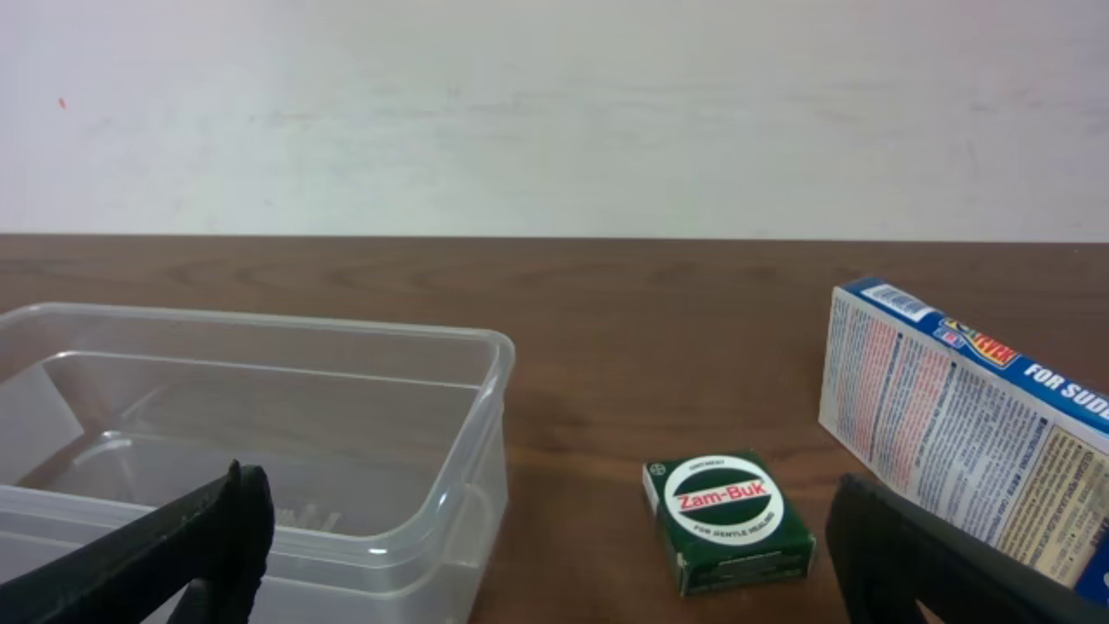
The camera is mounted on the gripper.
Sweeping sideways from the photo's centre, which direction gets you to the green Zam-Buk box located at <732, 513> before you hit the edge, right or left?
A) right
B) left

A

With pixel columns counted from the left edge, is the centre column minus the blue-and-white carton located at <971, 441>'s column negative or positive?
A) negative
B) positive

A

